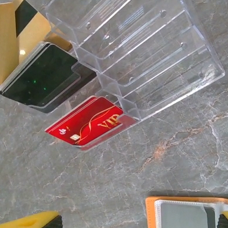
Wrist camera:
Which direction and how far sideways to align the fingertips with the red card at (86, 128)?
59 mm left.
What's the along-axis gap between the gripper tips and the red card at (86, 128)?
168 mm.
